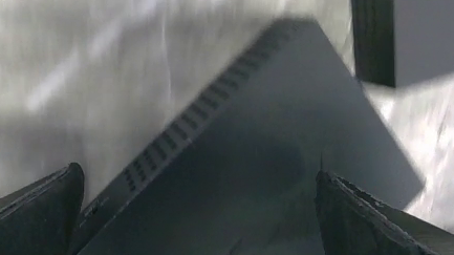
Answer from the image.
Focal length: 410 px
Input: What is the fingertip distance to the switch at (236,221) (inches)? Leave out the unit.
Output: 0.9
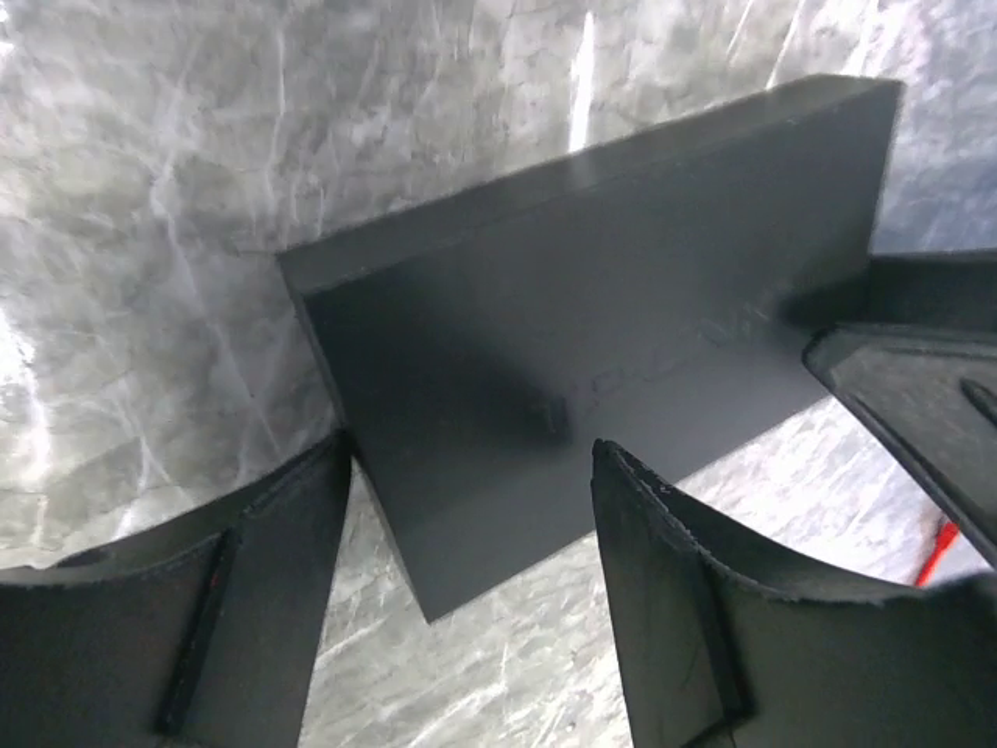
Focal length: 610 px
Input: What is the fingertip distance to the switch at (592,328) (inches)? Leave out the unit.
Output: 1.6
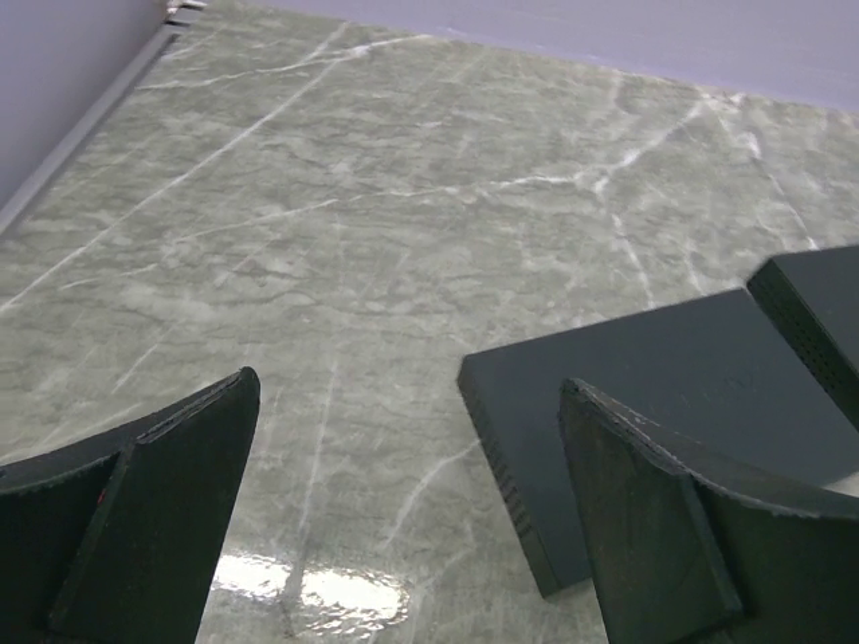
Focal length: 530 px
Input: What is the fingertip distance to the switch at (671,403) (inches)? Leave out the unit.
Output: 5.5
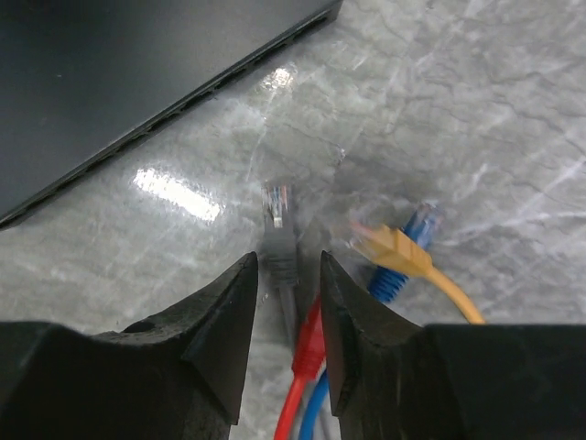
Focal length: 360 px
Input: What is the fingertip distance to the grey network plug at (279,234) (inches)? Leave out the unit.
Output: 0.5
